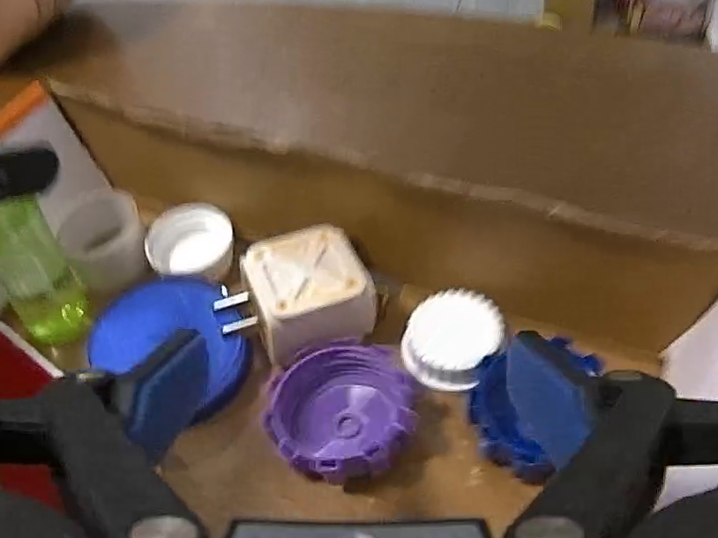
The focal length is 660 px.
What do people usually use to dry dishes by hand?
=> A dish towel
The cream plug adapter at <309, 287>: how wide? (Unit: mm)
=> 45 mm
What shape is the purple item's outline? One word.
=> Round
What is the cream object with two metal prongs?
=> A plug adapter
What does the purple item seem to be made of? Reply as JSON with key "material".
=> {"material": "plastic"}
